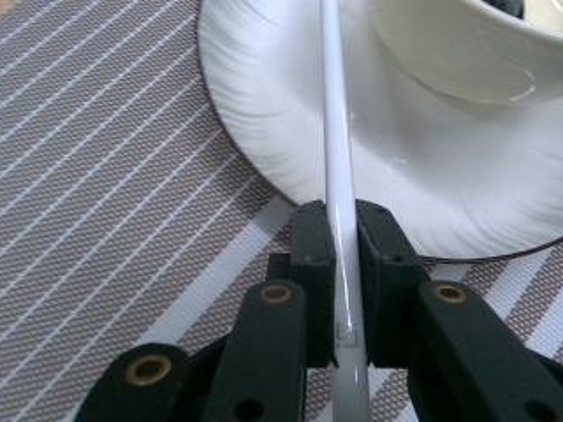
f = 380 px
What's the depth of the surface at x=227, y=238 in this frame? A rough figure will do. 16 cm.
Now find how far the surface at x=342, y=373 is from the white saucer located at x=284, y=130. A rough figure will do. 10 cm.
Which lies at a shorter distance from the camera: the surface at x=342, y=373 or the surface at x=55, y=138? The surface at x=342, y=373.
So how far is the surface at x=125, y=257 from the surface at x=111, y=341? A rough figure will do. 3 cm.
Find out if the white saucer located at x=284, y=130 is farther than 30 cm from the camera No.
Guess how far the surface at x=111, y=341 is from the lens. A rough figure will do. 15 cm.
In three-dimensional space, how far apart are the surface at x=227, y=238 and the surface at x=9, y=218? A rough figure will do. 9 cm.
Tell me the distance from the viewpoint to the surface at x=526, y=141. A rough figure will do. 16 cm.
